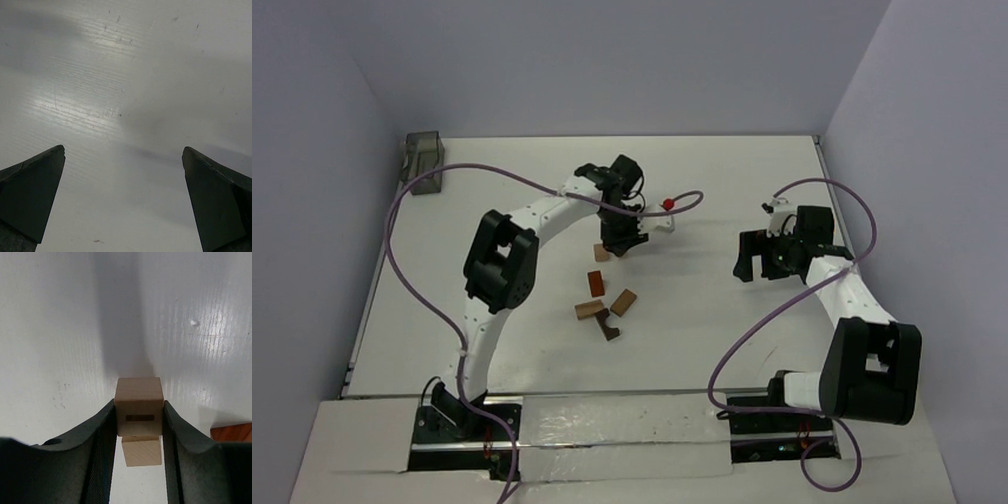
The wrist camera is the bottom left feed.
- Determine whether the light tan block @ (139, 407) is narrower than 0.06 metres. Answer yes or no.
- yes
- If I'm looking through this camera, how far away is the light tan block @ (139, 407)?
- That's 5.1 inches.
